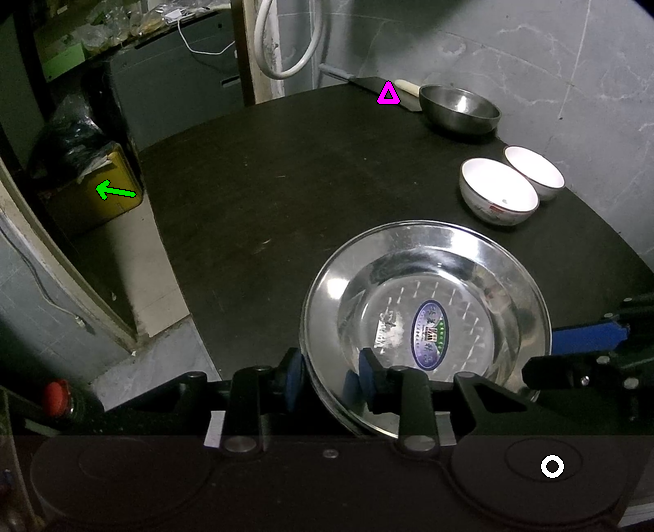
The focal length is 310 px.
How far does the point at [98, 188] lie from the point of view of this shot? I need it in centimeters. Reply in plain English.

Around 115.4 cm.

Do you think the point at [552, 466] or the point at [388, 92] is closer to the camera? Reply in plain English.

The point at [552, 466], I think.

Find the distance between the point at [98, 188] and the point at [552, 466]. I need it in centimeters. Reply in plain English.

Straight line: 173.3 cm.

